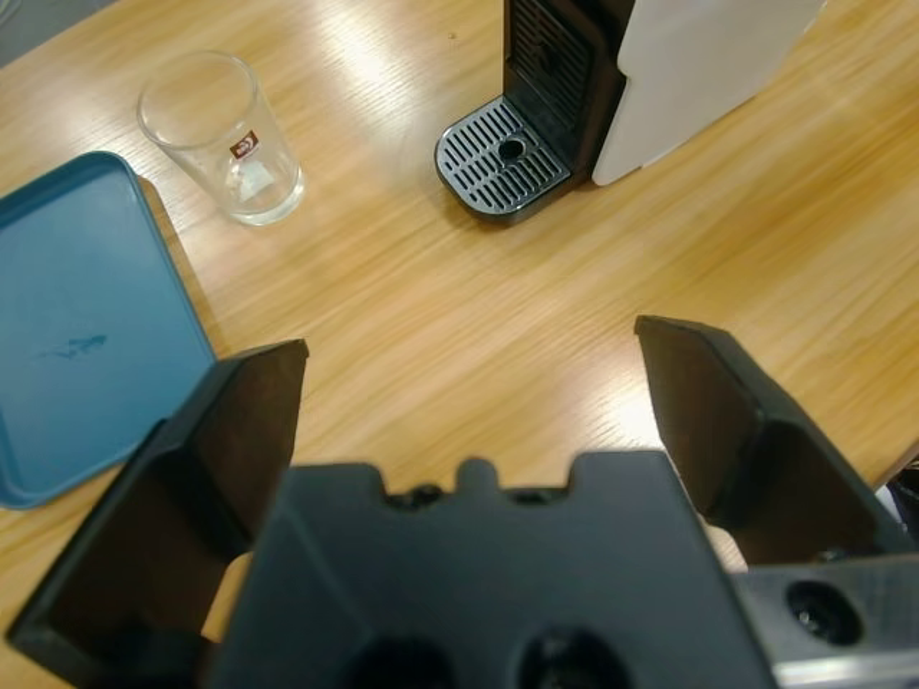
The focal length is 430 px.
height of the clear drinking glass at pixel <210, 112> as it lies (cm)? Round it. 8 cm
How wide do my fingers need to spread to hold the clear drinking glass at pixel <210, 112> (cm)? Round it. 6 cm
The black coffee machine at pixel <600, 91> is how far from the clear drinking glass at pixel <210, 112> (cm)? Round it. 26 cm
